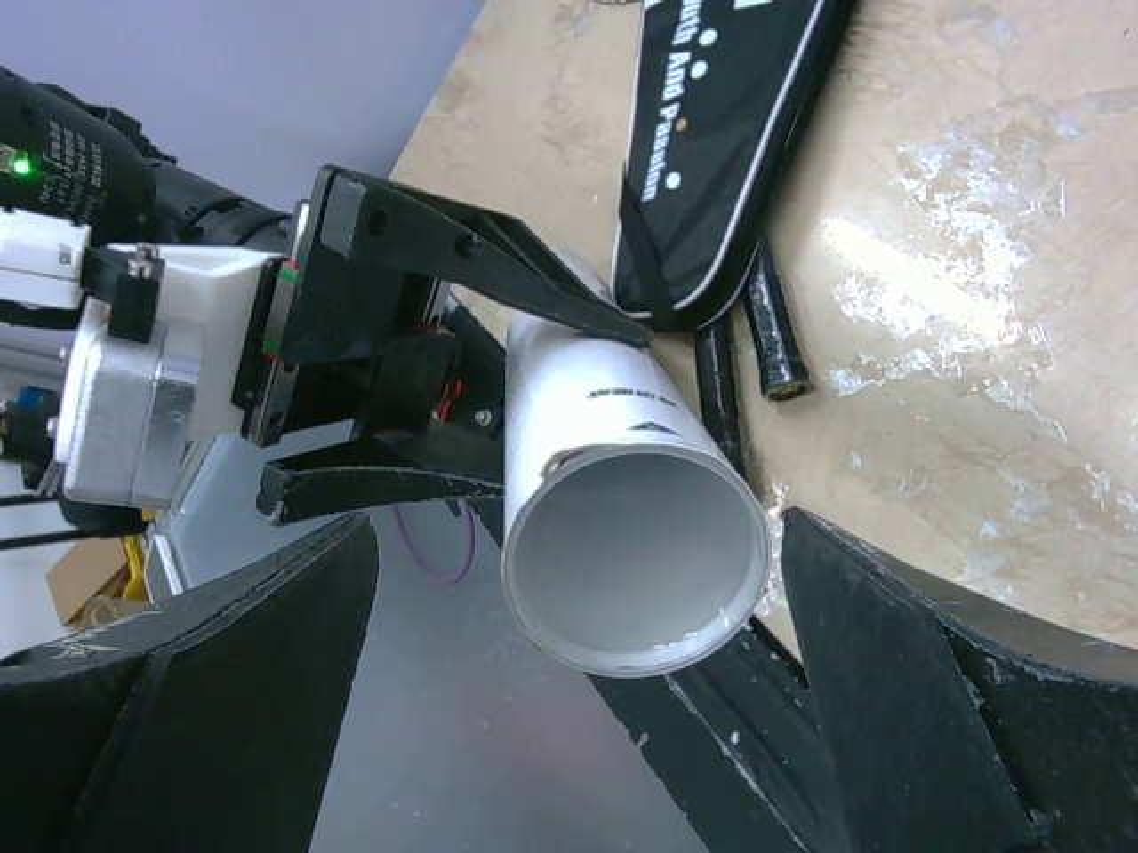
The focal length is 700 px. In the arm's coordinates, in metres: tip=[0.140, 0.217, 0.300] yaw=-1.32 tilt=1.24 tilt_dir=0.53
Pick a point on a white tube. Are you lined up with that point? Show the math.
White tube: pixel (637, 541)
Going straight down, the gripper lands at: (694, 542)
Gap right in the picture ≈ -0.014 m
Gap up in the picture ≈ 0.001 m
Picture right, in the arm's axes = (cos(yaw), sin(yaw)) = (cos(-1.32), sin(-1.32)) = (0.248, -0.969)
Picture up, in the arm's axes = (-sin(yaw), cos(yaw)) = (0.969, 0.248)
Move = gap right × picture right + gap up × picture up = -0.014 × (0.248, -0.969) + 0.001 × (0.969, 0.248) = (-0.003, 0.014) m
Target = tip + move = (0.140, 0.217) + (-0.003, 0.014) = (0.137, 0.231) m
Distance to move = √((-0.003)² + 0.014²) = 0.014 m
Lined up (within 0.02 m)? 0.014 < 0.02, so yes
